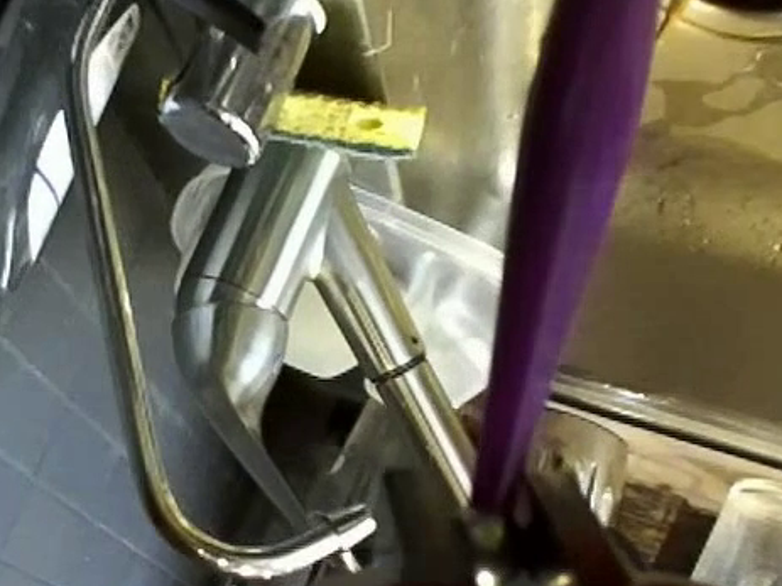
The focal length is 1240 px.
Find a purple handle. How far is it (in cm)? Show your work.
Position in the image: (597, 49)
Opposite edges: (509, 223), (599, 242)
Size in the image = √((599 − 509)² + (242 − 223)²) = 92 px
True size ≈ 1.1 cm
Depth = focal length × true size ÷ size in the image = 1240 × 1.1 ÷ 92 = 14.8 cm
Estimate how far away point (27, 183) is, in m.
0.498
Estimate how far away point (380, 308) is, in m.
0.608
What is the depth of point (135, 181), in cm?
72.3
